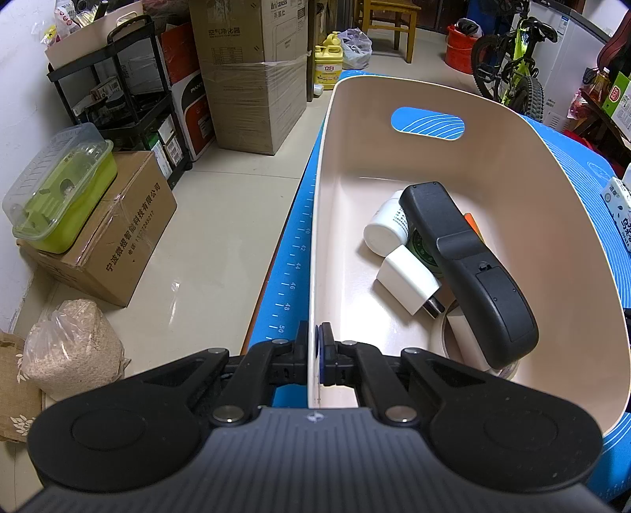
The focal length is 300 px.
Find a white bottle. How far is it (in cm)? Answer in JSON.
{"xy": [385, 233], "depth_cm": 23.9}
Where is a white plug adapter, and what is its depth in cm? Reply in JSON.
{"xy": [406, 278], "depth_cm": 21.5}
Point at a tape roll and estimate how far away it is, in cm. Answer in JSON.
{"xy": [438, 336], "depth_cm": 21.1}
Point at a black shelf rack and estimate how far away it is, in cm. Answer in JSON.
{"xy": [130, 103], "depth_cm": 64.4}
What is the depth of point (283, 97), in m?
0.931
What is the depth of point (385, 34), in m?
1.926
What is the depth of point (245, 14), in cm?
59.2
